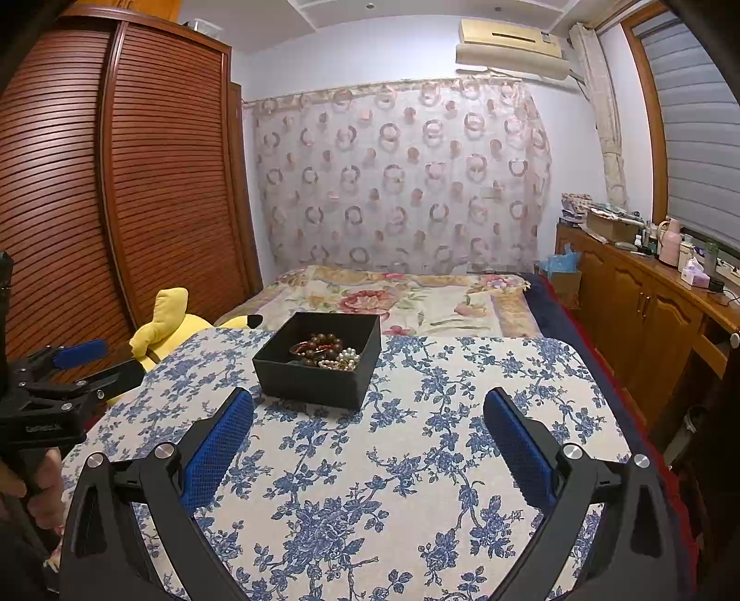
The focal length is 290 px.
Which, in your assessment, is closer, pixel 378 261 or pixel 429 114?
pixel 429 114

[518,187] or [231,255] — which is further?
[518,187]

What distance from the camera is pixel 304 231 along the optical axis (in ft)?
7.325

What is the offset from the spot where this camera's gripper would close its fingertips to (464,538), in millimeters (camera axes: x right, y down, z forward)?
(73, 139, 29)

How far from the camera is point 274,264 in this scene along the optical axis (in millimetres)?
2410

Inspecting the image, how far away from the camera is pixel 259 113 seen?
72.10 inches

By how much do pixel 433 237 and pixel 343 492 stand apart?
205.8 centimetres

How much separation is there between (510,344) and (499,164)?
1.889 m

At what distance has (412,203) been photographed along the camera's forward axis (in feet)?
6.545

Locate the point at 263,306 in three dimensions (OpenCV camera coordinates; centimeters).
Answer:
(-45.4, -2.4, 118.0)

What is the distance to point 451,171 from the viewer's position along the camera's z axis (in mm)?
1837

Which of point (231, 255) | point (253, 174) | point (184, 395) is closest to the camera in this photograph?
point (184, 395)

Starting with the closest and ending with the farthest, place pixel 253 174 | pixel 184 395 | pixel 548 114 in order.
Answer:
pixel 184 395 < pixel 548 114 < pixel 253 174

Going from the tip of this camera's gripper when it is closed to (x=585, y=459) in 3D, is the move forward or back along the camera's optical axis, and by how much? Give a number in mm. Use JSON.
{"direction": "back", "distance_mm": 74}

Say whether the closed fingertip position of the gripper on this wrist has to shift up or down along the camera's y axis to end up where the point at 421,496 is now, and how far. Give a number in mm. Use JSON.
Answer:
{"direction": "down", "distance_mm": 120}

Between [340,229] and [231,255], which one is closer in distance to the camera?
[231,255]

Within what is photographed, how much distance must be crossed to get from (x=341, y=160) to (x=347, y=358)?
6.530 feet

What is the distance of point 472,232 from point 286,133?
5.467ft

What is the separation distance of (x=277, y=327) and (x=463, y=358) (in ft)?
2.679

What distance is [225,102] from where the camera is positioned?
99.5cm

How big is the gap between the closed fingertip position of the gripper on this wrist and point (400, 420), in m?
0.179

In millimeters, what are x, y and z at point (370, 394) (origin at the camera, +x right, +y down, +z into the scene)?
(3, 98, 330)

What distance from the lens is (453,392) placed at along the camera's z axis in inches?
12.49

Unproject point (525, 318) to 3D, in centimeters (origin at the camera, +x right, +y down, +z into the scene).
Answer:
(62.1, 2.6, 100.9)

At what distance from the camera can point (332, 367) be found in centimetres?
34.7

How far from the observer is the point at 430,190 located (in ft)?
6.327

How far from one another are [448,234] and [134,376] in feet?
7.020
